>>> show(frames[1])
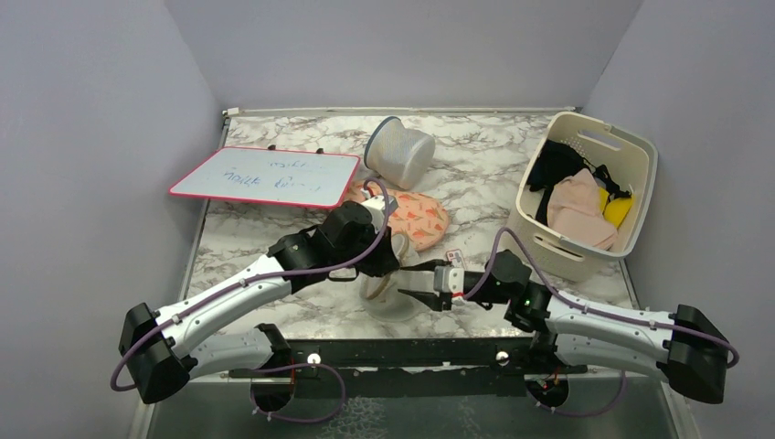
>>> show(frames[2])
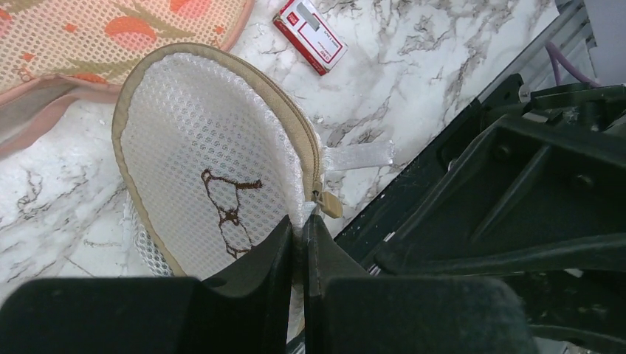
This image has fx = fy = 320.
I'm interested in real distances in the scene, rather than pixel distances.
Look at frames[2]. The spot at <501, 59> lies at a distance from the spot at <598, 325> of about 0.432 m.
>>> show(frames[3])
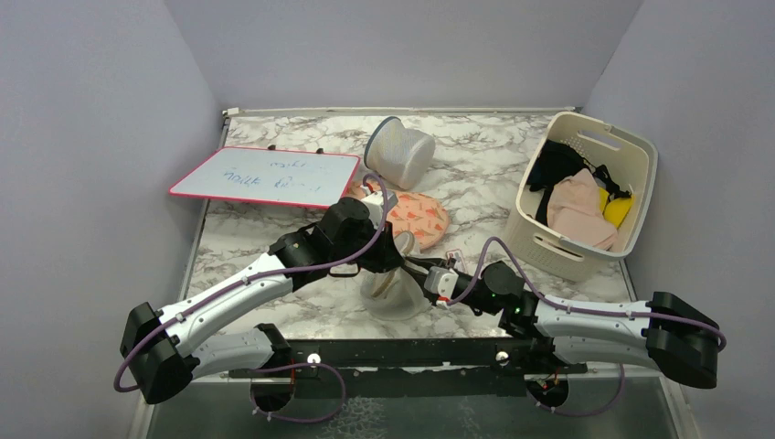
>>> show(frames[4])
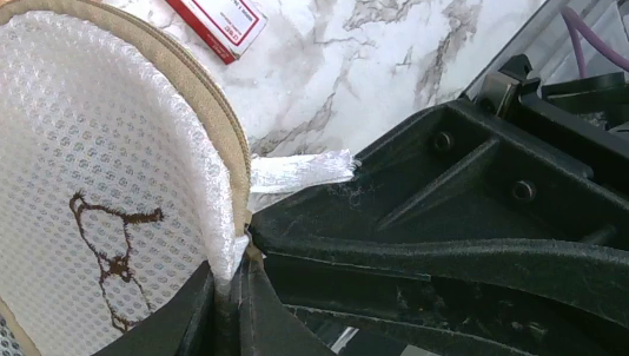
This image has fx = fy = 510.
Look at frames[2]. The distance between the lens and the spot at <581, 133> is 0.121 m.
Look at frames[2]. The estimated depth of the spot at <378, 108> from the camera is 0.365 m.
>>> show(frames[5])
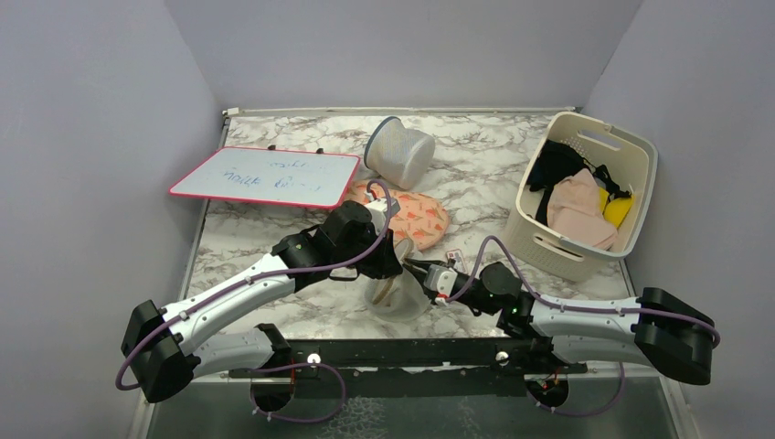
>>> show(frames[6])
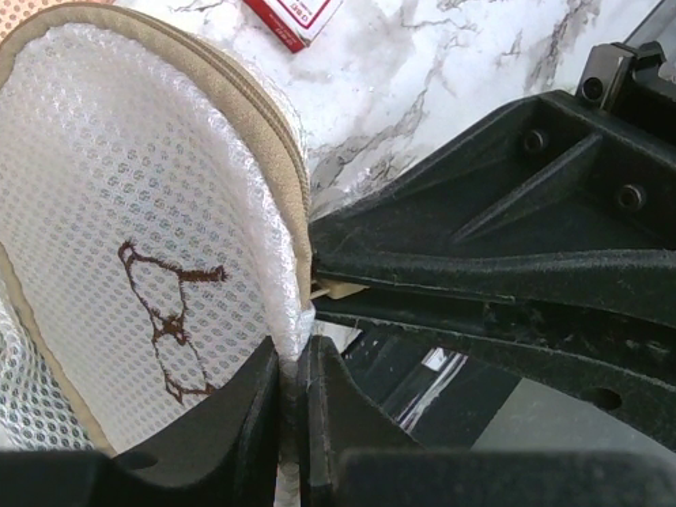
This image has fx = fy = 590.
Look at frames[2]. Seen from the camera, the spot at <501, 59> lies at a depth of 0.458 m.
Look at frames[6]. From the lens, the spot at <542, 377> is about 0.144 m away.
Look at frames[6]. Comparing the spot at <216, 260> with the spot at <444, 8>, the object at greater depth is the spot at <444, 8>.
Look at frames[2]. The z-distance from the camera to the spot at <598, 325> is 0.130 m.
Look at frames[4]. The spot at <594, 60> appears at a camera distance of 0.604 m.
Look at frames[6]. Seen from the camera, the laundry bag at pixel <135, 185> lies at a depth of 0.144 m.
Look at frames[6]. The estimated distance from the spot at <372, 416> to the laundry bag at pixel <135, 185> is 0.088 m.
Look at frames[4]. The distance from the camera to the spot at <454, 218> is 0.152 m.
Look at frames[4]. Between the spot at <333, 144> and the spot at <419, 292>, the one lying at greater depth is the spot at <333, 144>.
